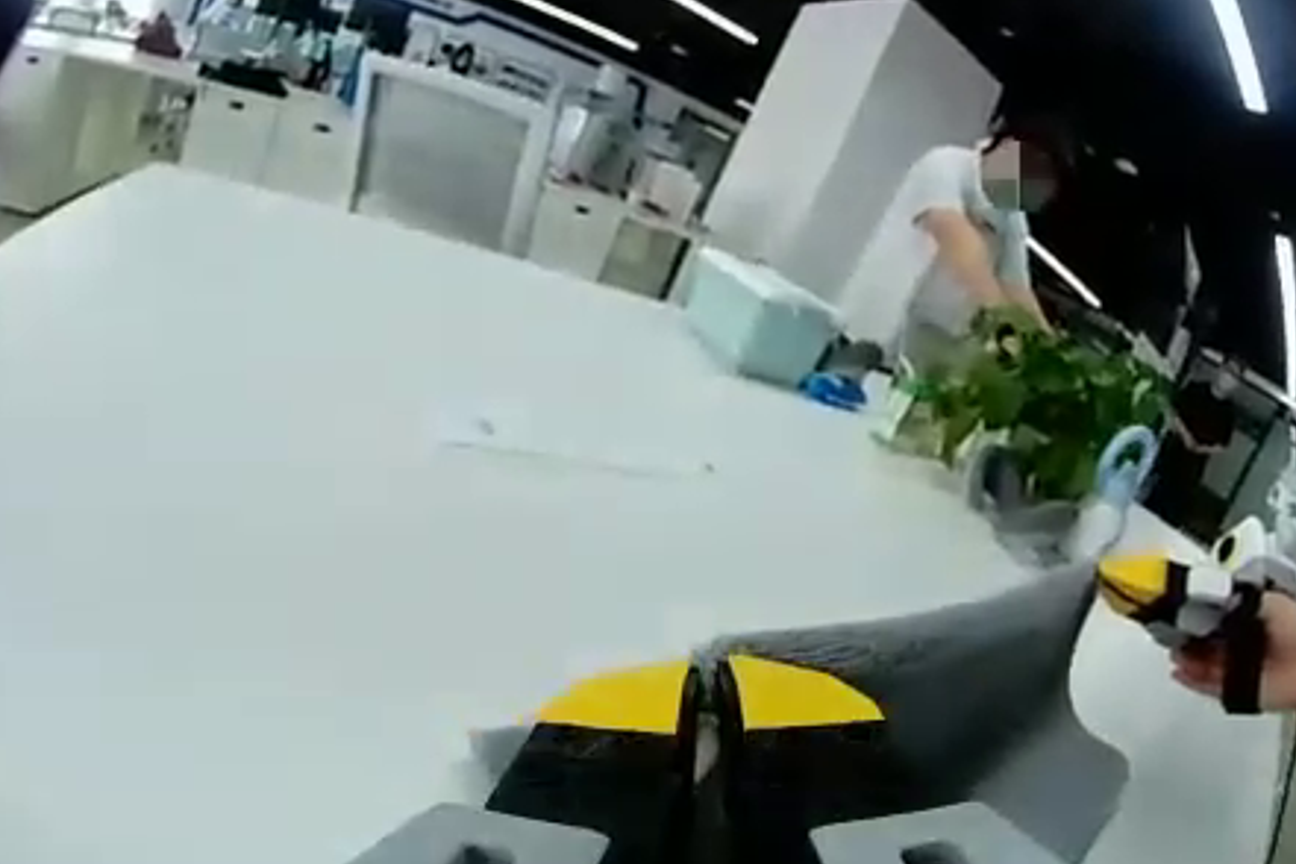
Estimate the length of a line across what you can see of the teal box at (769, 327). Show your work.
Real span ≈ 24.4 cm
Edges: (687, 296), (827, 349)
Span in the image = √((827 − 687)² + (349 − 296)²) = 150 px
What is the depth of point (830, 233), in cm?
343.9
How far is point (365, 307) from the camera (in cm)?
52.4
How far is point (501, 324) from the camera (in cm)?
64.8
